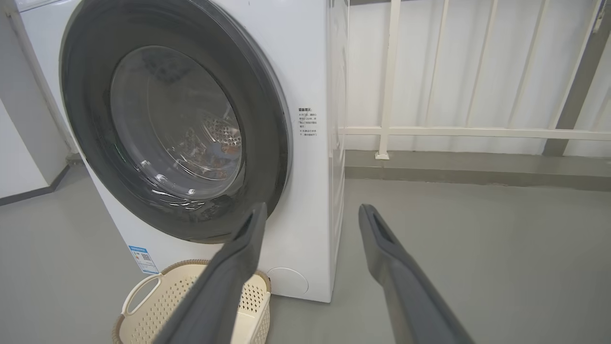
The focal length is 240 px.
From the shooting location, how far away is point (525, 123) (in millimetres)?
1073

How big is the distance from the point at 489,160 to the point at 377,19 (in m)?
0.89

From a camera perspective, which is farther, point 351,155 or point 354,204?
point 351,155

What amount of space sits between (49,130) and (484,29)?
2426 millimetres

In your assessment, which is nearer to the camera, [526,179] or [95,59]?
[95,59]

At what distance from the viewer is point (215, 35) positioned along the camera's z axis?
1.010 feet

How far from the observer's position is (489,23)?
0.91 m

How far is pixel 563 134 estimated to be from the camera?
1.03 m

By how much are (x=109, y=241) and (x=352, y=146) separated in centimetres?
115.3

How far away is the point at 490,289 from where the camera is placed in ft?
1.92

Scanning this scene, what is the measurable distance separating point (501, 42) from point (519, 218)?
2.416 feet

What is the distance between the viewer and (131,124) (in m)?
0.48

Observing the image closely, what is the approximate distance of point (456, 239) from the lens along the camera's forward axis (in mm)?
770

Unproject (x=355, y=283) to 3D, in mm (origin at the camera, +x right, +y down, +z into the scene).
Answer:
(137, 304, 633)

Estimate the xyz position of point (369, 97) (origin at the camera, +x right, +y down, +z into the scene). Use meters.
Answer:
(0.315, -0.370, 1.139)

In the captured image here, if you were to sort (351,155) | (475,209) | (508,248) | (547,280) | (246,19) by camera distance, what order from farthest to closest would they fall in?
(351,155), (475,209), (508,248), (547,280), (246,19)

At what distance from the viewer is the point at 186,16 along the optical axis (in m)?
0.30

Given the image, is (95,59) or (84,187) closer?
(95,59)

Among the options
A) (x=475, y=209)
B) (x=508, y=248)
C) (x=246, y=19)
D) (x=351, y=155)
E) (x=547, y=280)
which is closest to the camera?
(x=246, y=19)

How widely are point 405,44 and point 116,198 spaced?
120.5cm

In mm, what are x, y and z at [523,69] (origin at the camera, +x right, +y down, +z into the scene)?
(958, -456, 975)

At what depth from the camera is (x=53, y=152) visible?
137.0cm

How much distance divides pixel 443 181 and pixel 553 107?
589 mm
